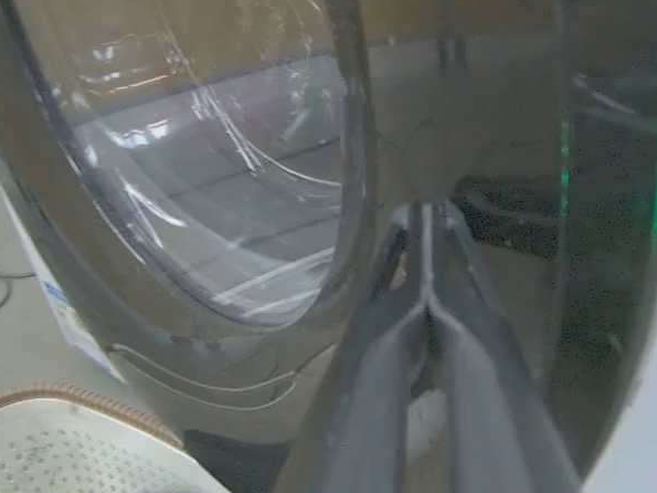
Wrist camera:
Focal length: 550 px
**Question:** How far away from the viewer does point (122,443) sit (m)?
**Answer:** 0.511 m

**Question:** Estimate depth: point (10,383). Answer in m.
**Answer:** 0.718 m

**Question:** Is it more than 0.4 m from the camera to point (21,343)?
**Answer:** yes

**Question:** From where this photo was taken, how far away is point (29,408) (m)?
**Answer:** 0.513 m

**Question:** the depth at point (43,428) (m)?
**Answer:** 0.528 m

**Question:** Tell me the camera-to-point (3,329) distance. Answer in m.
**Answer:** 0.788 m

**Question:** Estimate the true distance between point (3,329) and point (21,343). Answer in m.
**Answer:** 0.041 m

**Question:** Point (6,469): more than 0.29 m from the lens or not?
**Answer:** yes

